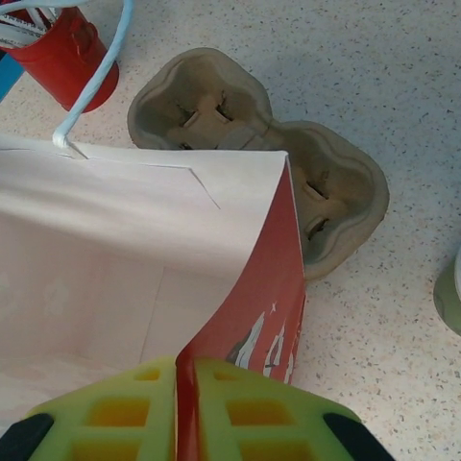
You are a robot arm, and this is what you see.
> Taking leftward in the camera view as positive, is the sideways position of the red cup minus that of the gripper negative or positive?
positive
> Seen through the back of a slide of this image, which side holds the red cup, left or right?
right
